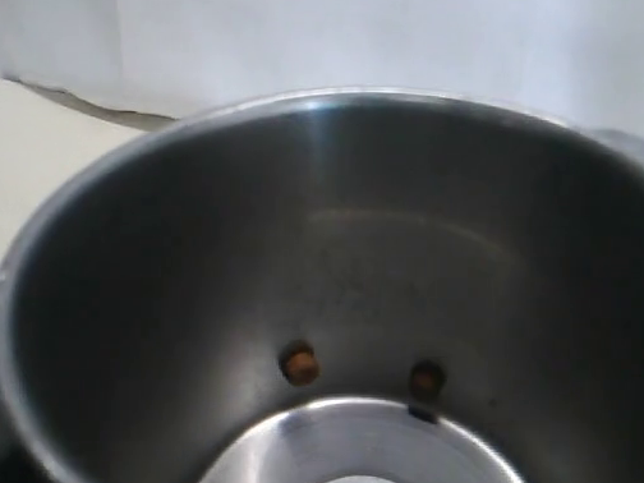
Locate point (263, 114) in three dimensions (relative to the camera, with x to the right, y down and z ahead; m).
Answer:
(-0.010, -0.022, 0.108)

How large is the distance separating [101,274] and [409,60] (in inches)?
13.48

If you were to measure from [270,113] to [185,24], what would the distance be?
363 millimetres

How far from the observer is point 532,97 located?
391 mm

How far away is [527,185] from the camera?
0.104 m

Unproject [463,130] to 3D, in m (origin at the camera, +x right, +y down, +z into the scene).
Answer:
(0.024, -0.019, 0.107)

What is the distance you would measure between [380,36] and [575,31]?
0.384ft

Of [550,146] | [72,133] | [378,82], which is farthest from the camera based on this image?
[72,133]

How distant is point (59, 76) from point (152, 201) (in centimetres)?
46.8

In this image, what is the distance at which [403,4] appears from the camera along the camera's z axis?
0.380 metres

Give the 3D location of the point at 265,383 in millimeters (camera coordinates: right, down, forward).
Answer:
(-10, 26, 118)

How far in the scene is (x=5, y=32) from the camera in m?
0.512

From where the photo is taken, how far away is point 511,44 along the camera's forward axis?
0.375m

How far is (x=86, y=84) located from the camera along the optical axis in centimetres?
50.3

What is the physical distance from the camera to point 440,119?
108 millimetres

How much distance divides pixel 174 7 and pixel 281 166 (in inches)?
14.37

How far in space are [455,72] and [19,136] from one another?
0.325 meters

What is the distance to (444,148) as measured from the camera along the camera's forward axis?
10.9cm

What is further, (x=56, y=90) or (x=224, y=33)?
(x=56, y=90)

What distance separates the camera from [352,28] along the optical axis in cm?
40.0

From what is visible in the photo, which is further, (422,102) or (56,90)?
(56,90)

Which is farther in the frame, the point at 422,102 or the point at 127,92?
the point at 127,92

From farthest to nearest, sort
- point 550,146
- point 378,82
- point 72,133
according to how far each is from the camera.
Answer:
1. point 72,133
2. point 378,82
3. point 550,146
